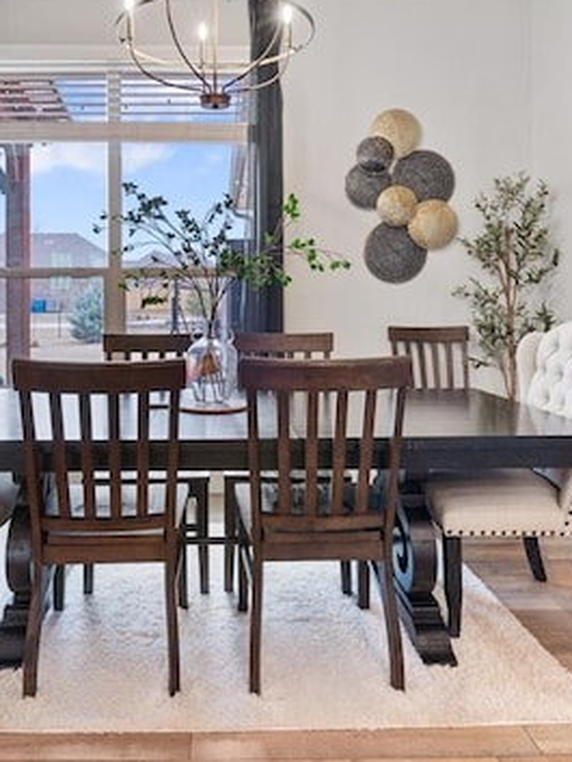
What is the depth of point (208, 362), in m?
2.479
